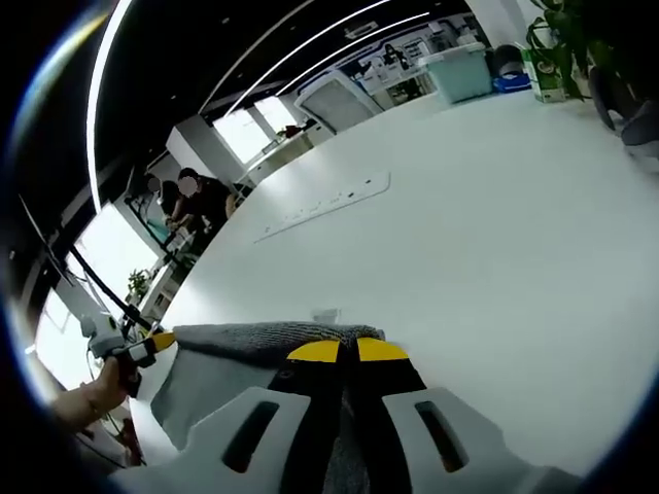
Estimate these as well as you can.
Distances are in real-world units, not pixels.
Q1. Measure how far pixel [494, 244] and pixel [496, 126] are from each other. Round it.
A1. About 24 centimetres.

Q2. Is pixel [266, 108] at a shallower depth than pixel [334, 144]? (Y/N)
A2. N.

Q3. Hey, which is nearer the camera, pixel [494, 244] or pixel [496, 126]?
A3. Pixel [494, 244].

